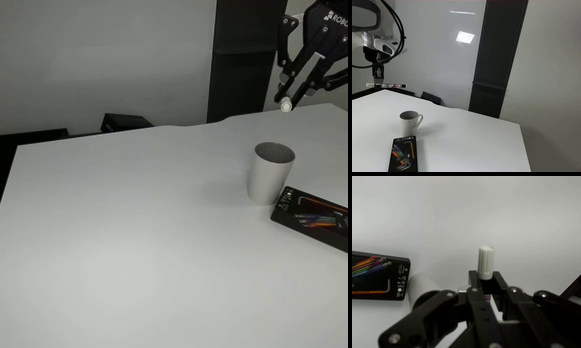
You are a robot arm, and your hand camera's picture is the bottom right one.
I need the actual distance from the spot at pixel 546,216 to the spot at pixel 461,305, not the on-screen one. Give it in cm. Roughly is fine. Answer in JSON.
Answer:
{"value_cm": 53}
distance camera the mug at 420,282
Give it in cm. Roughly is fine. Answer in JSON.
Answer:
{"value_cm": 38}
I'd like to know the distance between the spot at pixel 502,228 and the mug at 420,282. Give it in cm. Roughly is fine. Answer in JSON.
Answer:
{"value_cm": 27}
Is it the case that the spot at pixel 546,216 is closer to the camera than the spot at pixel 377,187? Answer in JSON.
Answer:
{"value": false}
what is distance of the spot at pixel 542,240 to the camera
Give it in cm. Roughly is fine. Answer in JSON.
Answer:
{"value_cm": 58}
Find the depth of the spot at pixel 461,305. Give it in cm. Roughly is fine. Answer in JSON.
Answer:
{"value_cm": 12}
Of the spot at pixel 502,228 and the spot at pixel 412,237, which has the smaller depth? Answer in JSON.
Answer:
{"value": "spot at pixel 412,237"}
